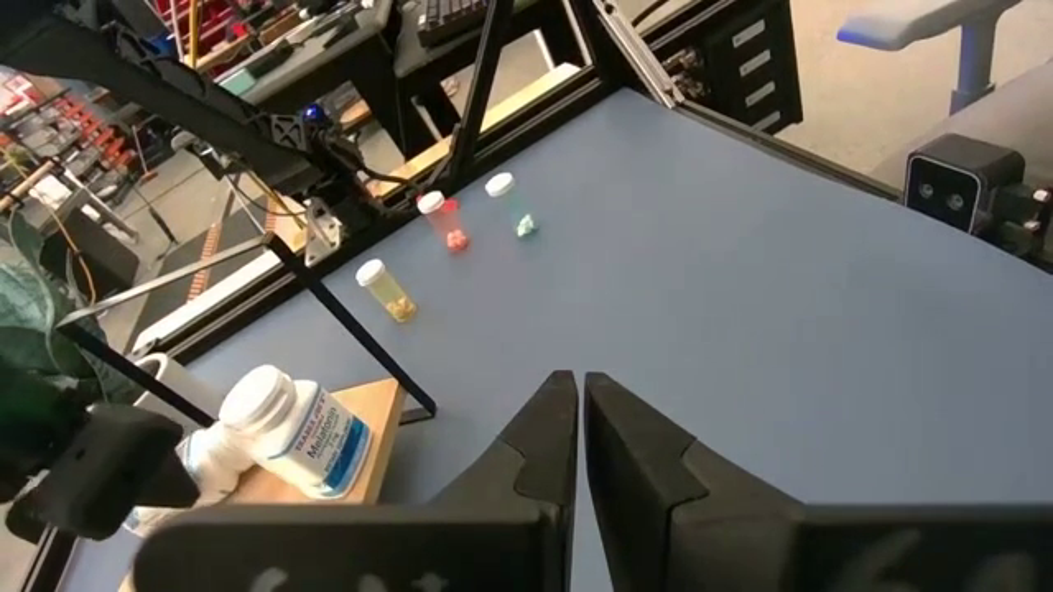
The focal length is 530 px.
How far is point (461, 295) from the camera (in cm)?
50.4
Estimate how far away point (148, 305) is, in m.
3.157
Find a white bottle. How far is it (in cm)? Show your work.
Pixel: (305, 436)
Edge pixels: (234, 388), (359, 471)
Apparent span = √((359 − 234)² + (471 − 388)²) = 150 px
Real span ≈ 8.9 cm
Depth = focal length × real span / apparent span = 530 × 8.9 / 150 = 31.4 cm
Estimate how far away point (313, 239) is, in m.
0.684
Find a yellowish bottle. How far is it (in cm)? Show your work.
Pixel: (374, 278)
Edge pixels: (363, 265), (413, 315)
Apparent span = √((413 − 363)² + (315 − 265)²) = 71 px
Real span ≈ 6.6 cm
Depth = focal length × real span / apparent span = 530 × 6.6 / 71 = 49.3 cm
